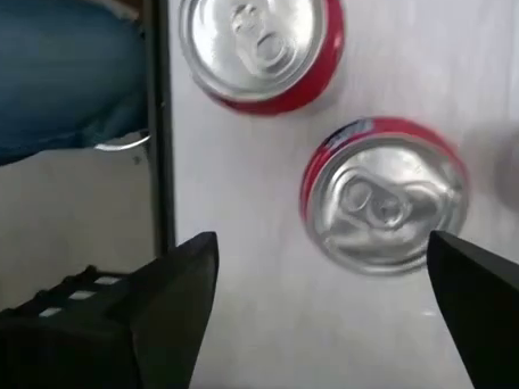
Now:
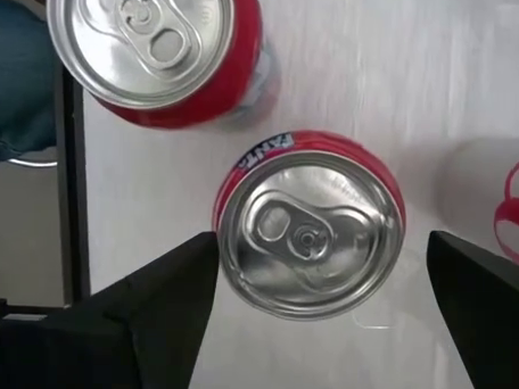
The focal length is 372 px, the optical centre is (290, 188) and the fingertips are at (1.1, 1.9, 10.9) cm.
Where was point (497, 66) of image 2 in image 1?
out of view
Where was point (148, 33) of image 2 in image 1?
[254, 38]
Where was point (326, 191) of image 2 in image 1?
[401, 169]
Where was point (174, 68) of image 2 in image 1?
[274, 67]
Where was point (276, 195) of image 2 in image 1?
[358, 172]
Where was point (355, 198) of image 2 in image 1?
[426, 176]
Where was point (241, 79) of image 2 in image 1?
[327, 73]
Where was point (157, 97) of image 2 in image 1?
[259, 90]
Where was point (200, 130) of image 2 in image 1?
[282, 118]
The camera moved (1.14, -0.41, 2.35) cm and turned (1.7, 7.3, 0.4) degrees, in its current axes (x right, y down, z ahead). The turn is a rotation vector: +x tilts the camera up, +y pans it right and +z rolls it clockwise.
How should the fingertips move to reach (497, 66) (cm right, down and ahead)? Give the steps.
Same point in image 1: out of view, so can't triangulate
Depth by eye ≈ 22.0 cm
Right of the camera ≈ 12.4 cm
Down from the camera ≈ -7.3 cm
From the fingertips = (right, down, depth) − fingertips = (12.4, -7.3, 22.0) − (1.1, 1.9, 10.9) = (11.3, -9.2, 11.1) cm
Between the fingers? no
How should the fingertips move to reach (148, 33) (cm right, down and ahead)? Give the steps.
Same point in image 1: (254, 38)
Lens distortion: small
Without the rotation = (254, 38) rotated by (-1.7, -7.3, -0.4) degrees = (205, 48)
Disparity in x = 205 − 148 = 57 px
Pixels from centre = 205 − 290 = -85 px
Depth = (focal length × move right − pixels from centre × move ahead) ÷ disparity = (372 × 1.14 − (-85) × 2.35) ÷ 57 = (424.08 − (-199.75)) ÷ 57 = 623.83 ÷ 57 = 10.9 cm
Right of the camera = (x − centre x) × depth ÷ focal length = (148 − 290) × 10.9 ÷ 372 = -4.2 cm
Down from the camera = (y − centre y) × depth ÷ focal length = (33 − 188) × 10.9 ÷ 372 = -4.5 cm
From the fingertips = (right, down, depth) − fingertips = (-4.2, -4.5, 10.9) − (1.1, 1.9, 10.9) = (-5.3, -6.4, 0.0) cm
Between the fingers? no
